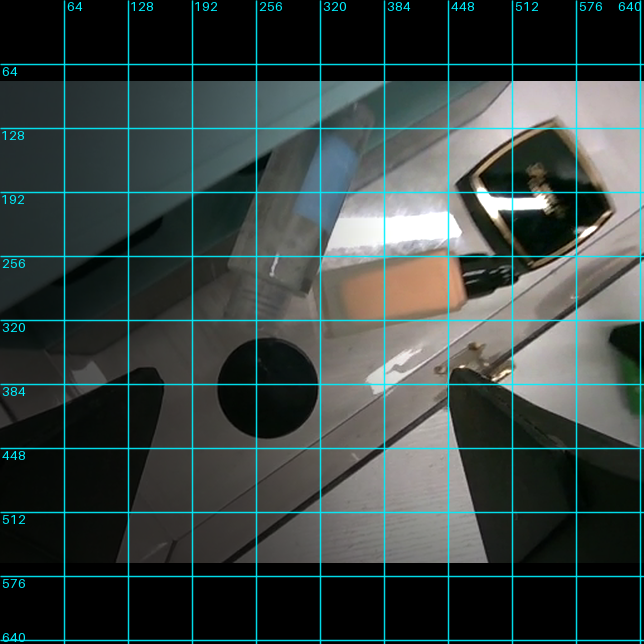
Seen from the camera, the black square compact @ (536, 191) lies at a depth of 254 millimetres.
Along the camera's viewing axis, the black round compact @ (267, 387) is 219 millimetres out.
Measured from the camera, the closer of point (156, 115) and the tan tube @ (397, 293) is point (156, 115).
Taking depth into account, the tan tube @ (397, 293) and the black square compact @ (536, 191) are 96 millimetres apart.
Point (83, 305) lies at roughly 244 millimetres from the camera.
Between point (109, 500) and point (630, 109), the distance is 453 millimetres.
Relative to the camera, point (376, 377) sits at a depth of 346 millimetres.
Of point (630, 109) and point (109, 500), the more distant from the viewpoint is point (630, 109).
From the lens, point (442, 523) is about 341 millimetres away.
